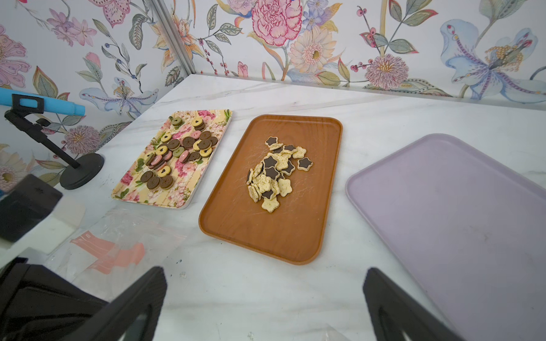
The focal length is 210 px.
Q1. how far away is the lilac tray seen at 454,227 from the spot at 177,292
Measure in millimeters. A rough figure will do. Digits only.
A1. 413

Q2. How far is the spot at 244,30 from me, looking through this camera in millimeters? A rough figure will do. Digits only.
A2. 606

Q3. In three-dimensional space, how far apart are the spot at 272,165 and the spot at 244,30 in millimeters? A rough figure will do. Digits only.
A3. 447

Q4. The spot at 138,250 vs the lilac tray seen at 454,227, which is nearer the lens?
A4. lilac tray seen at 454,227

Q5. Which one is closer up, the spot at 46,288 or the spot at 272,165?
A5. spot at 46,288

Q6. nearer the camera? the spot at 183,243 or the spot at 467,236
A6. spot at 467,236

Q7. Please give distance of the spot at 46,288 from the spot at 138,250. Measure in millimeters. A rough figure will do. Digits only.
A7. 221

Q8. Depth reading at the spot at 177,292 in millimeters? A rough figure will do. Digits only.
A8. 317

